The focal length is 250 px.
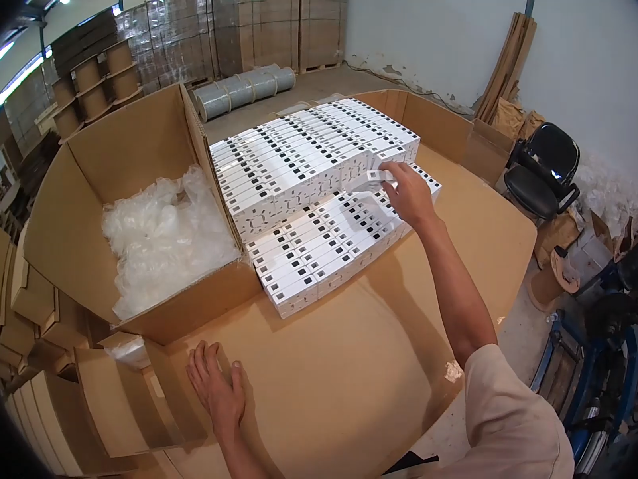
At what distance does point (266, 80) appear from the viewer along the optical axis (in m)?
2.576

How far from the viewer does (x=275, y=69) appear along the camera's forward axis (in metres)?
2.805

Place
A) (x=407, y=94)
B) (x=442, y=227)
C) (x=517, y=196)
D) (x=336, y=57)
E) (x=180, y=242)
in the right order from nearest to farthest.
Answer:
(x=442, y=227), (x=180, y=242), (x=407, y=94), (x=517, y=196), (x=336, y=57)

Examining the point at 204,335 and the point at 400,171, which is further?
the point at 204,335

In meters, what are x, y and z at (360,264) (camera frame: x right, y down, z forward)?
(0.089, 0.053, 0.522)

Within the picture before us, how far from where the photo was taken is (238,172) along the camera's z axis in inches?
18.78

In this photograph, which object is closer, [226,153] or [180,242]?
[180,242]

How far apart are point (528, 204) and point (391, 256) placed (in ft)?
4.887

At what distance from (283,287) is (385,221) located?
0.262 m

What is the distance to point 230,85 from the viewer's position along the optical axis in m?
2.398

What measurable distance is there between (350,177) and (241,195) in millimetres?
260

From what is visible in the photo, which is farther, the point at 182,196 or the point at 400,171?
the point at 182,196

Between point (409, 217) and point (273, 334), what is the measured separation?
0.347 metres

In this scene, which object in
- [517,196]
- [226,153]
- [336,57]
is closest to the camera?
[226,153]

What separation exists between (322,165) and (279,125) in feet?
0.667

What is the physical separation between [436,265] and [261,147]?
0.444 metres

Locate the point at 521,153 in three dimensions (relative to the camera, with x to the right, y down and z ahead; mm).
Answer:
(1607, -659, 1357)

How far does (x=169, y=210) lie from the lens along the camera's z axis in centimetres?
45.9

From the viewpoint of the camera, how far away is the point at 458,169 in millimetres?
796

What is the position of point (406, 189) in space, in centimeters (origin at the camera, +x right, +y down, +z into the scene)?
(15.1, -8.6, 39.8)

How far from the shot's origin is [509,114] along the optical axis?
180.0 centimetres

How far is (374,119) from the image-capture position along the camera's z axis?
629 millimetres

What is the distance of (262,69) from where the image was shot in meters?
2.837
